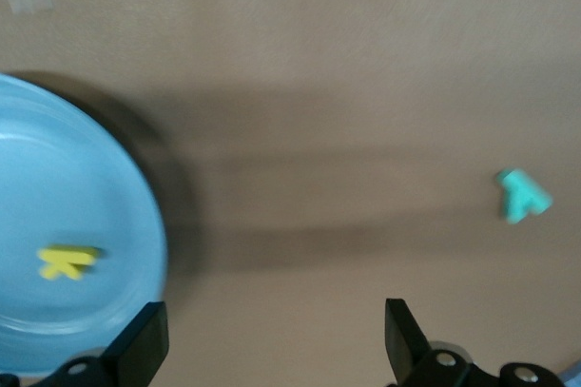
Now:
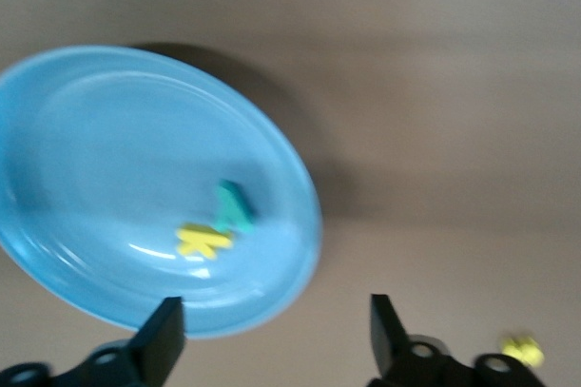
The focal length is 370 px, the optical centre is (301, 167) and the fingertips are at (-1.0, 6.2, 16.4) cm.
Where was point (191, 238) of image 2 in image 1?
[54, 257]
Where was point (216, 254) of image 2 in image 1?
[80, 274]
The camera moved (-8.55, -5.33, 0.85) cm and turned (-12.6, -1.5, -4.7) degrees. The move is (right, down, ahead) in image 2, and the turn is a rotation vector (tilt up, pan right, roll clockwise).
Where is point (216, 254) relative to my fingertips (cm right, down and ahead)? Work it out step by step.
Same point in image 1: (80, 274)
Lens distortion: small
Corrected for the turn = (80, 274) rotated by (12.6, 1.5, 4.7) degrees = (95, 172)
Shift in x = 95 - 216 = -121 px
Pixels from centre = 95 - 301 = -206 px
Depth = (focal length × move right - pixels from centre × move ahead) / shift = (370 × (-8.55) - (-206) × 0.85) / (-121) = (-3163.5 - (-175.1)) / (-121) = -2988.4 / (-121) = 24.7 cm
Right of the camera = (x - centre x) × depth / focal length = (216 - 301) × 24.7 / 370 = -5.7 cm
Down from the camera = (y - centre y) × depth / focal length = (254 - 167) × 24.7 / 370 = 5.8 cm
From the fingertips = (right, down, depth) - fingertips = (-5.7, 5.8, 24.7) - (-1.0, 6.2, 16.4) = (-4.7, -0.4, 8.3) cm
Would closing now pinch that exact spot? no
